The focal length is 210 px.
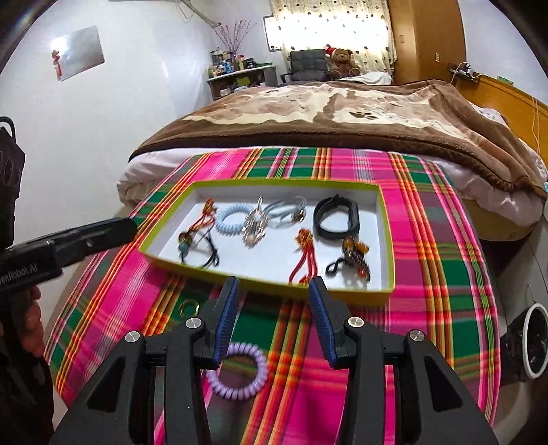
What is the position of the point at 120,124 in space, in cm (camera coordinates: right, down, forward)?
(-110.9, -76.8, 109.3)

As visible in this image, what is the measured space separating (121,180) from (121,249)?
23.51 inches

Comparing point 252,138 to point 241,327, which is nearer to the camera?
point 241,327

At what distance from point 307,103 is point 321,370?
1084 millimetres

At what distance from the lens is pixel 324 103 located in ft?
3.059

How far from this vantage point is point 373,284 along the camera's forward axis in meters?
0.181

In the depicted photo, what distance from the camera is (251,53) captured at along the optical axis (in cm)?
193.1

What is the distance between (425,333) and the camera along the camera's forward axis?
135 millimetres

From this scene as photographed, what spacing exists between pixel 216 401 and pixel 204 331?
11.7 centimetres

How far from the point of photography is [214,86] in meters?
2.044

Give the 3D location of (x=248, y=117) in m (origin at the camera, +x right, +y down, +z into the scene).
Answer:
(-0.103, -0.476, 0.802)

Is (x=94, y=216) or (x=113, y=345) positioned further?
(x=94, y=216)

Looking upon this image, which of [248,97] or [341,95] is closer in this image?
[341,95]

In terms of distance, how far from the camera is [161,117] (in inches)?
58.40

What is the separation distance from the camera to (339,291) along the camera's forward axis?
152 mm

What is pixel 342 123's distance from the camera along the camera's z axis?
25.49 inches

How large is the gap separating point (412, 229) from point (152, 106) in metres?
1.946

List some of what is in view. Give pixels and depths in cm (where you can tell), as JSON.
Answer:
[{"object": "tray", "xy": [385, 239], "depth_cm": 19.2}, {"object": "watch strap", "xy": [337, 217], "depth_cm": 25.1}, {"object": "coil band", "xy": [232, 217]}, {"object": "bed", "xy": [325, 113], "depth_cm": 80.0}, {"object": "ring", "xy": [188, 307]}]
